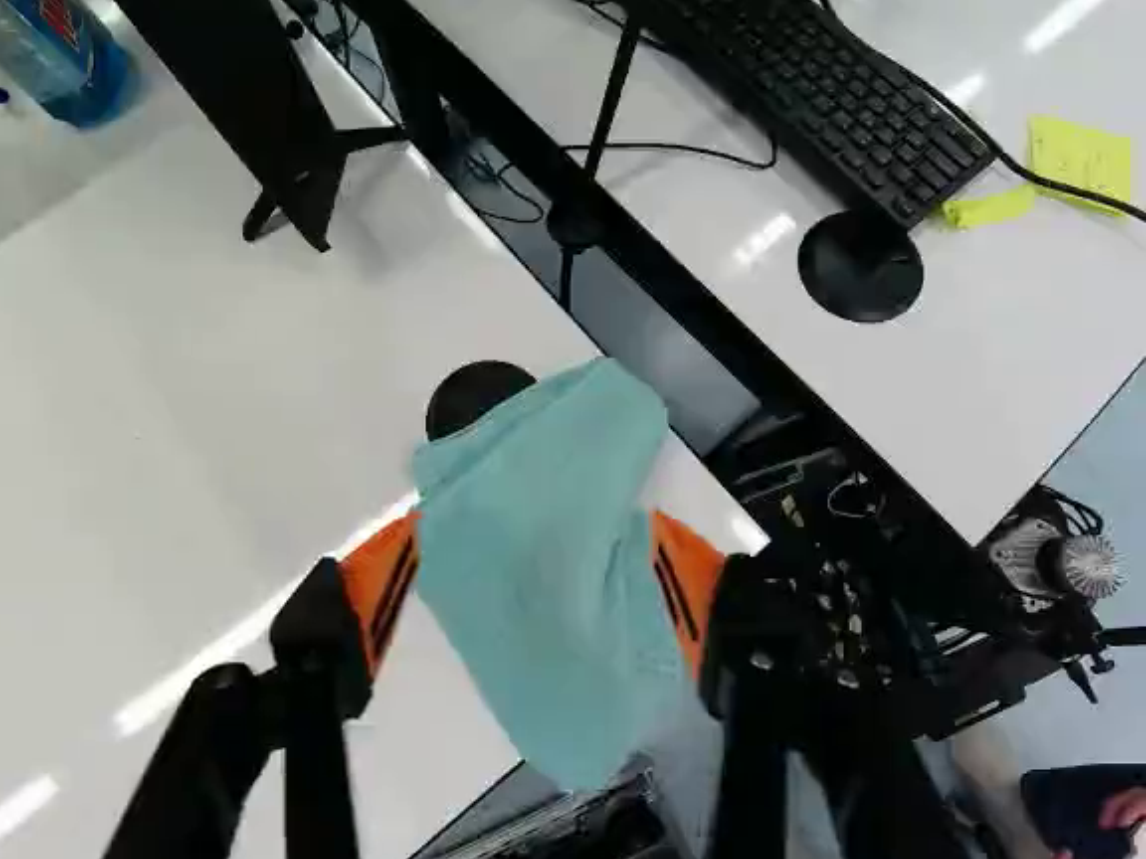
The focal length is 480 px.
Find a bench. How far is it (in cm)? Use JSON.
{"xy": [132, 444], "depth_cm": 34.5}
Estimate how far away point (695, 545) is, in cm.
16.0
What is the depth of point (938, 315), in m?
0.341
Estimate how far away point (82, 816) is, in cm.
29.3
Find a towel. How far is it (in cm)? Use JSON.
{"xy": [552, 563], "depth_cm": 28.7}
